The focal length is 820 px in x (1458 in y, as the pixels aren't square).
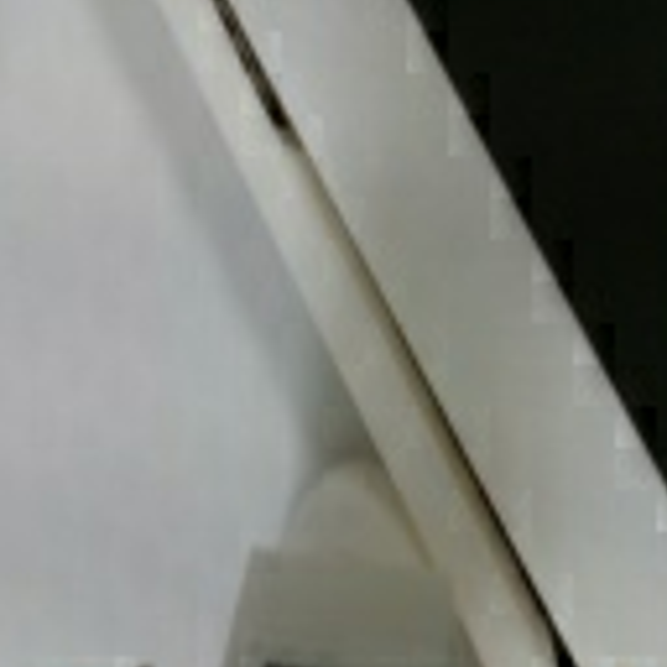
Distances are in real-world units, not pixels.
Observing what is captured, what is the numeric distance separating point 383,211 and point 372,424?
0.020 metres

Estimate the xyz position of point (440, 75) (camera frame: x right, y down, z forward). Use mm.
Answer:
(17, -23, 128)

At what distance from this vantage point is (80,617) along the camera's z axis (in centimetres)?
16.7

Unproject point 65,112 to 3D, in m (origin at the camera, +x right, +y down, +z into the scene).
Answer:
(-0.053, -0.025, 0.162)

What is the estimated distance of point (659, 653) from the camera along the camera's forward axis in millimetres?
129

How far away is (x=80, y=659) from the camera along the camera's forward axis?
167 millimetres

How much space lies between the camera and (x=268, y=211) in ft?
0.444

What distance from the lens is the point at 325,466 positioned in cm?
15.8

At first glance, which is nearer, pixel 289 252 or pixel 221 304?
pixel 289 252

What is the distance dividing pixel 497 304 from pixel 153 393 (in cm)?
7.0

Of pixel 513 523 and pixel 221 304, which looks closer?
pixel 513 523

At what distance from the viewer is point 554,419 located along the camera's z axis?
0.128 meters

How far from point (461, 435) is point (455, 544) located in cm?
1.1

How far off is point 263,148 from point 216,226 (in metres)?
0.027

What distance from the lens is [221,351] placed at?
0.160m

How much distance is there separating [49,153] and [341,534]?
72 millimetres

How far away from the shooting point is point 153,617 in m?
0.165

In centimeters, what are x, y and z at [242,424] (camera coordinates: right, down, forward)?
(-1.8, 1.0, 16.0)

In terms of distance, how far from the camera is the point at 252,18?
132mm

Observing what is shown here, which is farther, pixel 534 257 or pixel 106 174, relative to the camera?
pixel 106 174
